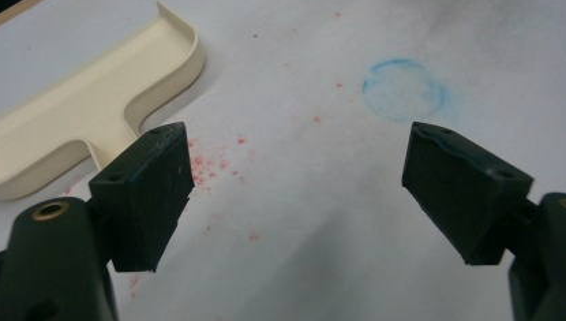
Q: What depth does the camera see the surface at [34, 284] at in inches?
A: 2.0 inches
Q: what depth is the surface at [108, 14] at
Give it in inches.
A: 11.3 inches
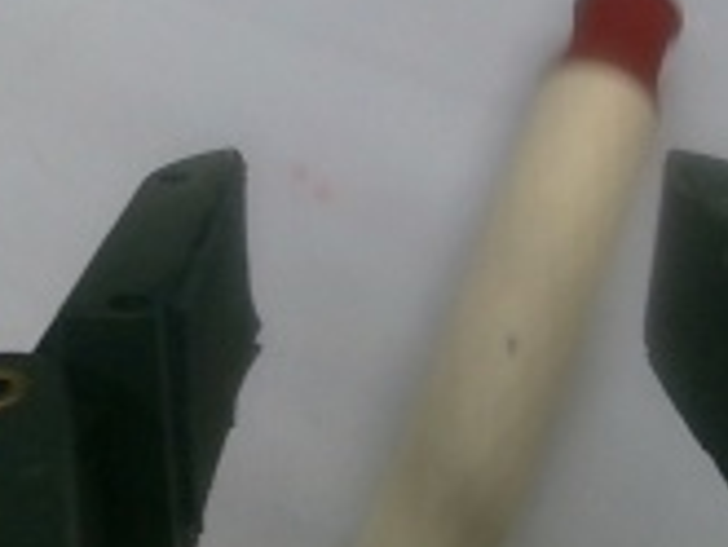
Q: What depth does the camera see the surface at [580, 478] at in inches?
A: 6.3 inches
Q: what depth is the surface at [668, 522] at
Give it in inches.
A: 6.1 inches
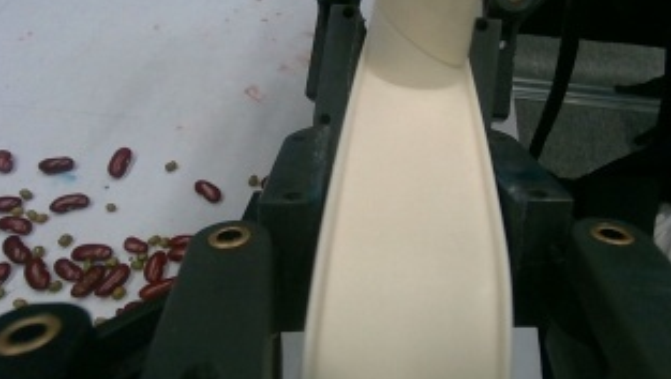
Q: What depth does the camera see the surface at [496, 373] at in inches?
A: 2.4 inches
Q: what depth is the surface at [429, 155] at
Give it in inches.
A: 3.2 inches
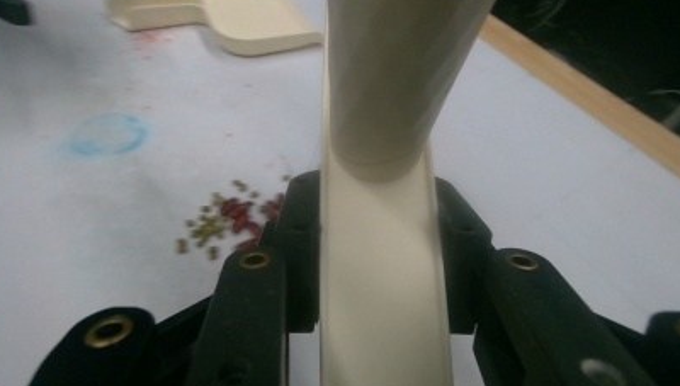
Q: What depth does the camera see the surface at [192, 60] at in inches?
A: 13.2 inches
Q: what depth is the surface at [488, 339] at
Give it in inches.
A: 2.9 inches
